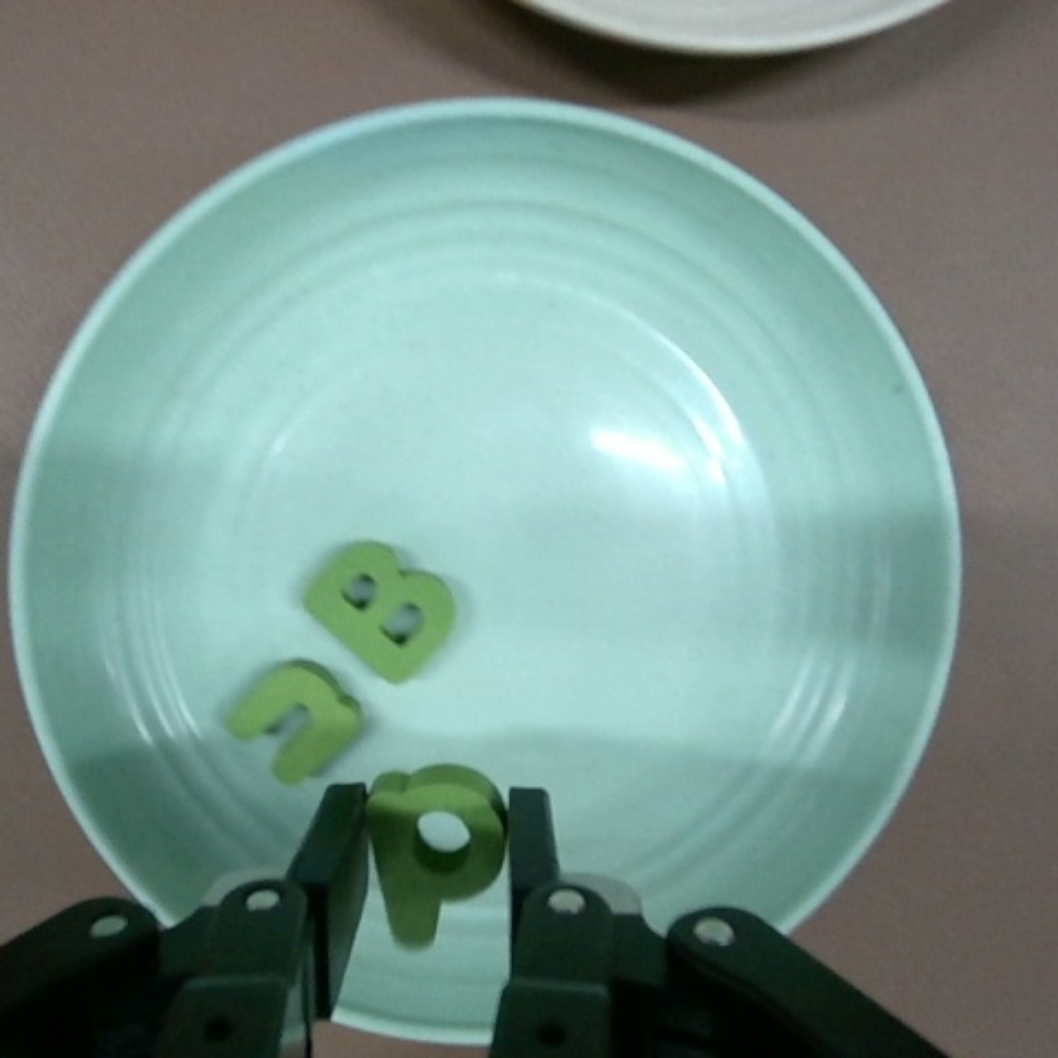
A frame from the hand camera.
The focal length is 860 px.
What width must the gripper clear to close on the green letter at (386, 611) in centimetres?
Approximately 2.9 cm.
What is the distance between the camera and the green letter at (386, 611) in centimetres?
Approximately 18.7 cm.
